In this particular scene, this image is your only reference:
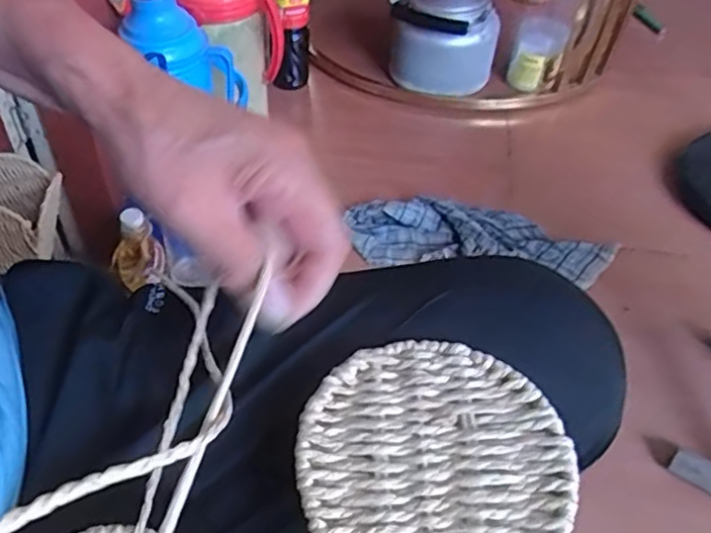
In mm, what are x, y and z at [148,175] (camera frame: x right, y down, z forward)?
(-95, -41, 275)

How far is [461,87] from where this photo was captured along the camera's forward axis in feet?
4.516

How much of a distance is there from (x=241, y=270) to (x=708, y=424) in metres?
0.807

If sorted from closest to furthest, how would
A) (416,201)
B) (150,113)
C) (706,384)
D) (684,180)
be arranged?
(150,113), (706,384), (416,201), (684,180)

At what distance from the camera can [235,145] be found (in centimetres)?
28.1

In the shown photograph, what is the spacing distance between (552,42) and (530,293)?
118.2 centimetres

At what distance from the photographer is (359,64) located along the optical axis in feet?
4.692

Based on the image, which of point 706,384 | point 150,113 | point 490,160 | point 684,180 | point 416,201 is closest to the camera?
point 150,113

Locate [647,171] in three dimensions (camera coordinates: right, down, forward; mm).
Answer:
(526, -175, 1275)

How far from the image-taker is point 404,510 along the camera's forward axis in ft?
0.865

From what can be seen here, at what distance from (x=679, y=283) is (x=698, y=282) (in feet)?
0.082

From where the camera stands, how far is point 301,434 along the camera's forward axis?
284mm

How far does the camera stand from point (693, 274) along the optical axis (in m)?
1.105

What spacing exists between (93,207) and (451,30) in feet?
2.626

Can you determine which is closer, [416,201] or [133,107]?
[133,107]

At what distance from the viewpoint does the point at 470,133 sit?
1.378m

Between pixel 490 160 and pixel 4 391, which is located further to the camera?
pixel 490 160

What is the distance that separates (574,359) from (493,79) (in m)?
1.272

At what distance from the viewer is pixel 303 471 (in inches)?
10.77

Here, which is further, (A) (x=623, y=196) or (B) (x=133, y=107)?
(A) (x=623, y=196)

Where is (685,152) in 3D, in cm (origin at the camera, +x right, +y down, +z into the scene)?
(59.2, -20.9, 127.8)

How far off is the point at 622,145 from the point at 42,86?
1.262m

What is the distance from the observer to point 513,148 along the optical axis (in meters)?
1.329
